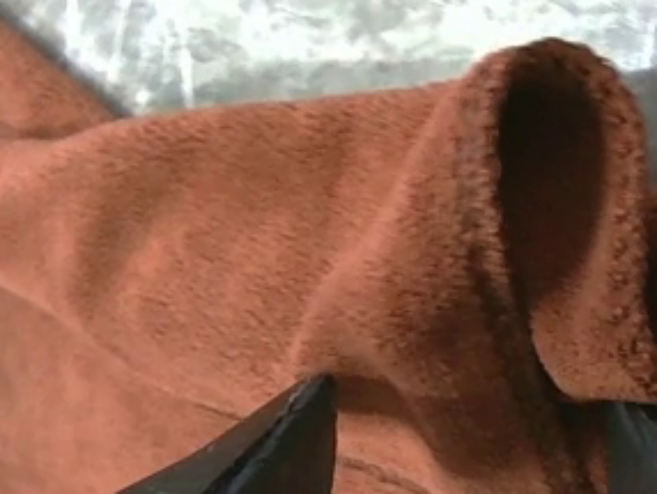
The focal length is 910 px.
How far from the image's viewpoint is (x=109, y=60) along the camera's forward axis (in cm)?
24.5

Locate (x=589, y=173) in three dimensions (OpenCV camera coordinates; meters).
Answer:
(0.036, -0.010, 0.123)

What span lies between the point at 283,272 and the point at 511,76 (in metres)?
0.065

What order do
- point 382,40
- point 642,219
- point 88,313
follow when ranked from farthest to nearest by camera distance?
point 88,313 > point 382,40 > point 642,219

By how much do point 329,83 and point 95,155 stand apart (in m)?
0.050

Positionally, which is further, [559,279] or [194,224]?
[194,224]

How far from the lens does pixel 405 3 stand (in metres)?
0.172

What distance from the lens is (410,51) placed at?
0.172m

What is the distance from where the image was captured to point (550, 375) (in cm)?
13.5

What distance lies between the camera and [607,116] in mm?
120

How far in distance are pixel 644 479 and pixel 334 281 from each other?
0.207 feet

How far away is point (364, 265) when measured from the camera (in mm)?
140

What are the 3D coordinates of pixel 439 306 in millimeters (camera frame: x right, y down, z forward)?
(16, 9, 131)

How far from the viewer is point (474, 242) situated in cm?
12.5

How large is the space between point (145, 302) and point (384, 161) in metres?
0.064

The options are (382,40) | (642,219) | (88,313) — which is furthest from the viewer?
(88,313)

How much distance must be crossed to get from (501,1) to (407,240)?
51 mm

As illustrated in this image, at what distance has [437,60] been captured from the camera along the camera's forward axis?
168 millimetres

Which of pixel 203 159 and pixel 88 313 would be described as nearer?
pixel 203 159

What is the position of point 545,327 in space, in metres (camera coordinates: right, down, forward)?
(0.032, 0.012, 0.129)

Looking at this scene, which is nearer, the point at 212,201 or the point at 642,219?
the point at 642,219

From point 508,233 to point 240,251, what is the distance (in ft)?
0.206

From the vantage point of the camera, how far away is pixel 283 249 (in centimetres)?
17.1
